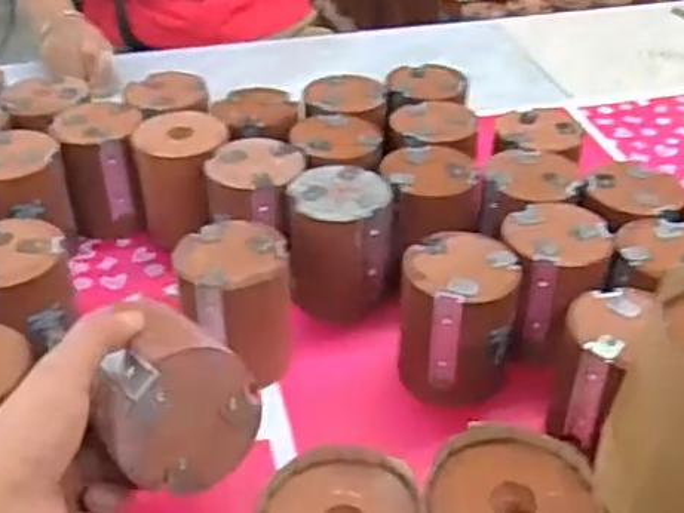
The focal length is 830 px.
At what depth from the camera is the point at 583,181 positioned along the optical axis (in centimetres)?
63.9

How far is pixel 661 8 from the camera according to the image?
116.7 centimetres

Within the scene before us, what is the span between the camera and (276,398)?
59.1cm

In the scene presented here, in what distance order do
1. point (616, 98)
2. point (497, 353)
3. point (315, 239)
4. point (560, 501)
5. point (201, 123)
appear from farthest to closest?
1. point (616, 98)
2. point (201, 123)
3. point (315, 239)
4. point (497, 353)
5. point (560, 501)

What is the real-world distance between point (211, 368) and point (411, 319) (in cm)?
18.3

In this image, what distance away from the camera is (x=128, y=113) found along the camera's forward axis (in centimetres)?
73.2

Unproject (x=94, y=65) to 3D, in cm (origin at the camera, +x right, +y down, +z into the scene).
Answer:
(-28.3, -21.8, 94.8)

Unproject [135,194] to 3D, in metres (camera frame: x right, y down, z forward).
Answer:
(-0.178, -0.053, 0.718)

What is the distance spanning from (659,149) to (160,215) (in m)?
0.522

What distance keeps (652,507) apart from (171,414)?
0.758 ft

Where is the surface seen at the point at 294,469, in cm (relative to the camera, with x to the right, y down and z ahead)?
(-2.4, 10.8, 42.0)

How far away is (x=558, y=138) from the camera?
0.692 meters

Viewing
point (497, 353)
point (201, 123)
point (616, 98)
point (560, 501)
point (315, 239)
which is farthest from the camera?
point (616, 98)

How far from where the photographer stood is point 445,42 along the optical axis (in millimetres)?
1049

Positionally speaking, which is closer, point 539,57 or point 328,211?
point 328,211

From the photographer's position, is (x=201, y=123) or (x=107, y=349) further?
(x=201, y=123)

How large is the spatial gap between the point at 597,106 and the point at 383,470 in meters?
0.652

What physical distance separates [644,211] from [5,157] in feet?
1.647

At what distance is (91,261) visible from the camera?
2.339ft

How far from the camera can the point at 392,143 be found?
71.5cm

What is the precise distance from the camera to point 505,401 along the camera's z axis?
0.593m

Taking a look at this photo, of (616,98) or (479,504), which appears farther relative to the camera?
(616,98)

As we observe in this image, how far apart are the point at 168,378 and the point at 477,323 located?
21.8cm
